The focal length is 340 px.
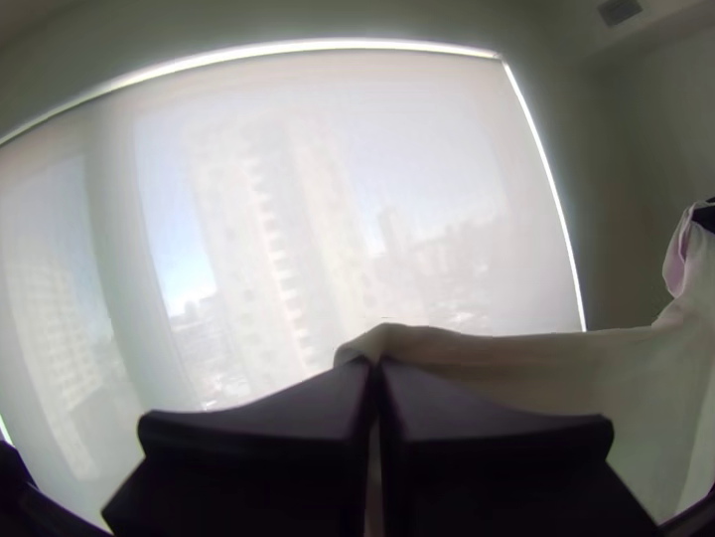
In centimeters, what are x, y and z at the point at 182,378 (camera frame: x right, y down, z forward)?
(-39.1, 24.0, 66.2)

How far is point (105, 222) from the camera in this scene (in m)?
0.622

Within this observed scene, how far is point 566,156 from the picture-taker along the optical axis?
109.0 cm

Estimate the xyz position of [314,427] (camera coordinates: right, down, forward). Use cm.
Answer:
(-0.6, 2.2, 4.5)

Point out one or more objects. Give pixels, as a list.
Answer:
- t-shirt (535, 372)

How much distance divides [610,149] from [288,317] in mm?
1581

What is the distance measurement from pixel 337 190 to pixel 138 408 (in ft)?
2.303

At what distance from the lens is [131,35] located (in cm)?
62.4

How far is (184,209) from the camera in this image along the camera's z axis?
2.262 feet

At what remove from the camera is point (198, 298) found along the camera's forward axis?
2.262ft

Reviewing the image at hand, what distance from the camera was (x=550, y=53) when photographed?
1202 millimetres

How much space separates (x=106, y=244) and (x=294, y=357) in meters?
0.512

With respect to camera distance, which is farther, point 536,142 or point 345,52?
point 536,142

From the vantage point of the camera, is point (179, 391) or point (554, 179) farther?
point (554, 179)

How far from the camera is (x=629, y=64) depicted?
3.448 feet

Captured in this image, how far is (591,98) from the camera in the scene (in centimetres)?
124.0

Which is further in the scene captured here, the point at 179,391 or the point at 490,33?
the point at 490,33

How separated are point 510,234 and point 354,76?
66.6 cm
